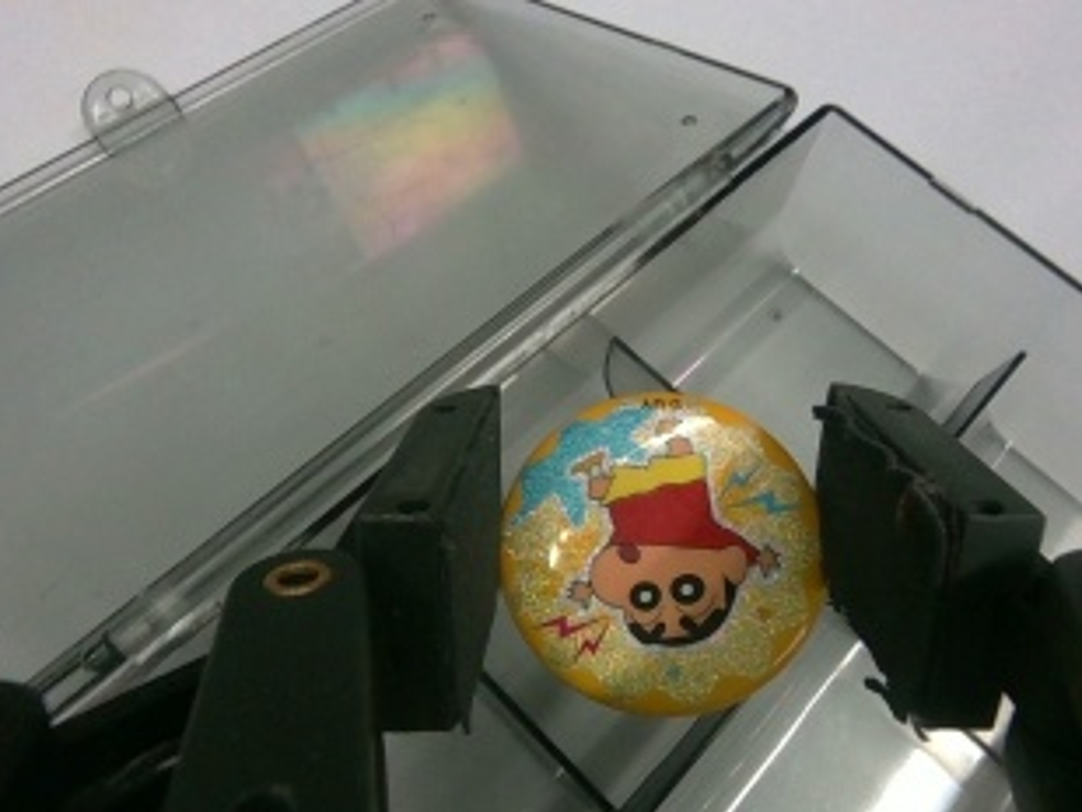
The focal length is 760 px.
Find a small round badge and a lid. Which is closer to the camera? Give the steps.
Small round badge: at (660, 572), depth ≈ 8.9 cm
Lid: at (155, 341), depth ≈ 16.3 cm
Comparison: 8.9 < 16.3
Closer to the camera: small round badge
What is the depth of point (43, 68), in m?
0.191
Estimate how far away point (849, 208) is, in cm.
16.1
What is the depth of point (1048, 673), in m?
0.065
